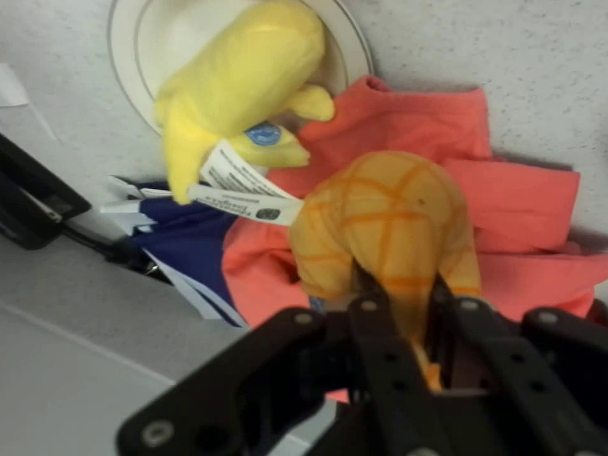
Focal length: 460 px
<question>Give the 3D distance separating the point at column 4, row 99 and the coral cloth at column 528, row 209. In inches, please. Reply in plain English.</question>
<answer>14.6 in</answer>
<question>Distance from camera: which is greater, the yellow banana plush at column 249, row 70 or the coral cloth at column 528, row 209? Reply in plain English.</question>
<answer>It would be the coral cloth.</answer>
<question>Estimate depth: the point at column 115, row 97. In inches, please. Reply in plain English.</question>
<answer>About 12.7 in from the camera.</answer>
